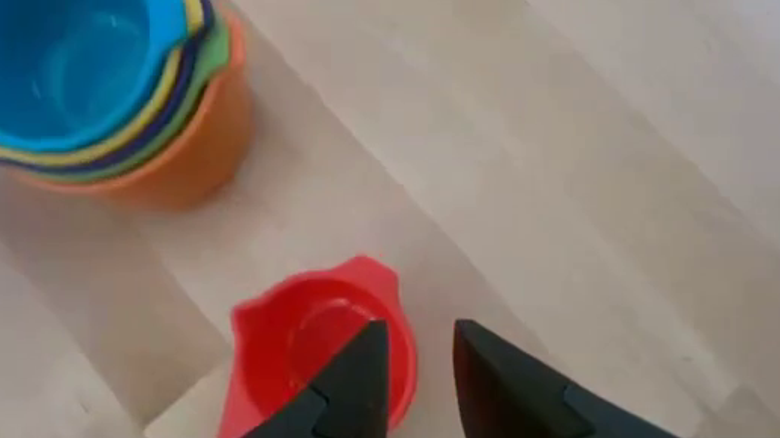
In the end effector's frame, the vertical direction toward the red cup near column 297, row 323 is down.
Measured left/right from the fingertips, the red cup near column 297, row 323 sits 0.041 metres left.
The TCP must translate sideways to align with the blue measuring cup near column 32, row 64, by 0.123 metres left.
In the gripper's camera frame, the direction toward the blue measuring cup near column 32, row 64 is up.
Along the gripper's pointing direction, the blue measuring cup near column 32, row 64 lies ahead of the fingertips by 0.075 metres.
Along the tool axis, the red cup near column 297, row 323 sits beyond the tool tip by 0.065 metres.
